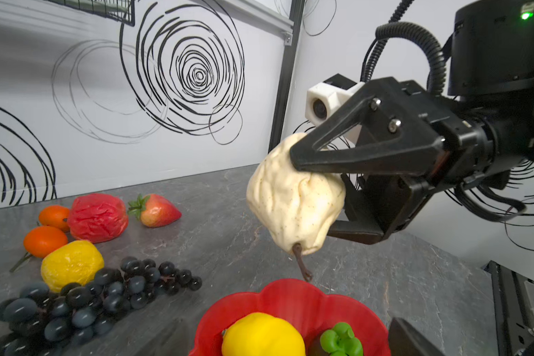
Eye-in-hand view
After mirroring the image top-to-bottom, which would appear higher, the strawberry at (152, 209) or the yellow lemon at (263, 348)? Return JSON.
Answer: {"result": "the yellow lemon"}
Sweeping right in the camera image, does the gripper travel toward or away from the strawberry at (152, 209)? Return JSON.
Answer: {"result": "away from"}
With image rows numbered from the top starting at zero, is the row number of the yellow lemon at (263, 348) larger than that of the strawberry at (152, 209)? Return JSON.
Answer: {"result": "yes"}
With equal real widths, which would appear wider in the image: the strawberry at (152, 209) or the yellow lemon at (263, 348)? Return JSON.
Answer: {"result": "the yellow lemon"}
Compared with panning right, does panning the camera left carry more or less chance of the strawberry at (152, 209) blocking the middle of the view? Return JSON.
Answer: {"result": "more"}
